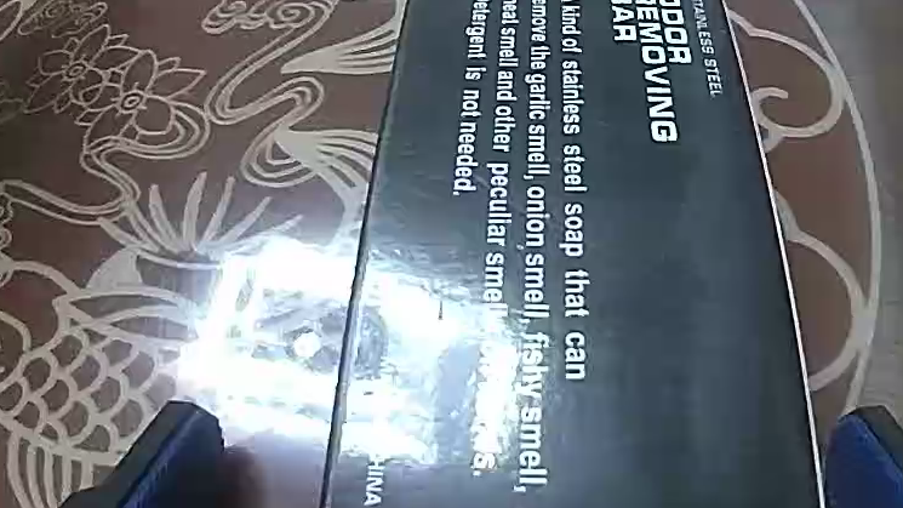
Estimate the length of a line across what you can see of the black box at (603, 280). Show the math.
True size: about 5.5 cm
Endpoints: (354, 286), (786, 277)
Size in pixels = sqrt((786 - 354)^2 + (286 - 277)^2) = 432 px
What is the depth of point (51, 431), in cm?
10.6
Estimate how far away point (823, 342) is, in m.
0.125
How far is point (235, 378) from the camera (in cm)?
11.3
